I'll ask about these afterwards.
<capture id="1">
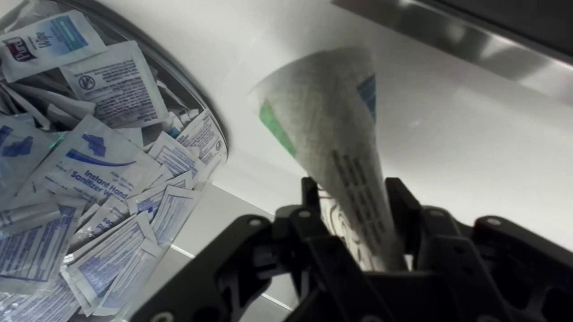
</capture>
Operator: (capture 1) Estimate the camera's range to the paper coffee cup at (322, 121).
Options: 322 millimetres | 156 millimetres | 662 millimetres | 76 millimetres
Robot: 156 millimetres
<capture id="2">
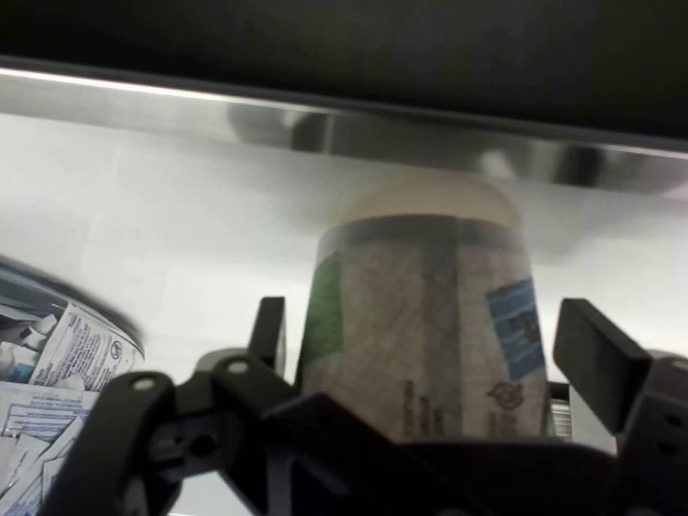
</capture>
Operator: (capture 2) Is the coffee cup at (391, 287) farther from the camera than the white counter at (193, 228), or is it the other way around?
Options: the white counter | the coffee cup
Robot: the white counter
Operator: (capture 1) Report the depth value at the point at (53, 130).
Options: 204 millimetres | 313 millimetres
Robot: 204 millimetres
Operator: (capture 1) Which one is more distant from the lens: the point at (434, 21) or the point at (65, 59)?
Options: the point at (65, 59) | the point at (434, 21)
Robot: the point at (65, 59)
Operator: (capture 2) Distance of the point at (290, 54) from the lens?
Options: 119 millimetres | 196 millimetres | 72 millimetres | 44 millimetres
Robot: 119 millimetres
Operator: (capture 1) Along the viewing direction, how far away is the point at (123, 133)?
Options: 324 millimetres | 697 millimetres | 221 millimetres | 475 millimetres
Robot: 221 millimetres
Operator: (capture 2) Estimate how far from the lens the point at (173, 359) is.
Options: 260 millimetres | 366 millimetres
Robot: 366 millimetres
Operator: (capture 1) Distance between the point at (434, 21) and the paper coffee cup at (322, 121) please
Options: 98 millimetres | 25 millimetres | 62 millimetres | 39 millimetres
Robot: 62 millimetres
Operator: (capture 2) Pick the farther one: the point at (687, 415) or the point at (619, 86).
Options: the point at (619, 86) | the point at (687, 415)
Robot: the point at (619, 86)
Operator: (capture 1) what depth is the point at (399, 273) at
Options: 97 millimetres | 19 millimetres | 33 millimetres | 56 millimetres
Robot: 97 millimetres
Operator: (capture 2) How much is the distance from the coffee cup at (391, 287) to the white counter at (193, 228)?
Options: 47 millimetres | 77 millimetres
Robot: 77 millimetres
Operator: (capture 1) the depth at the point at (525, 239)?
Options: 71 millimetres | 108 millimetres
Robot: 108 millimetres
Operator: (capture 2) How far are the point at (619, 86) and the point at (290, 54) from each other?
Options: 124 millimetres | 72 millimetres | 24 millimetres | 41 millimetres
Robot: 72 millimetres
